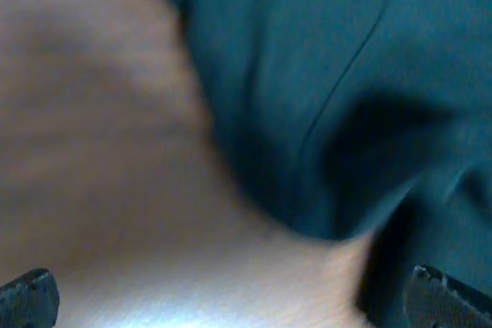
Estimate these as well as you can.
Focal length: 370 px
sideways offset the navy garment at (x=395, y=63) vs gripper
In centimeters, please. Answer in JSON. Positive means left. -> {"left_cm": -8.9}
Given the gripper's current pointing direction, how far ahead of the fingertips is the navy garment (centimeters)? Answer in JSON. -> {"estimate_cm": 13.3}
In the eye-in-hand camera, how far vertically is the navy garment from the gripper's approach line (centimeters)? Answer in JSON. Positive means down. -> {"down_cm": -3.0}
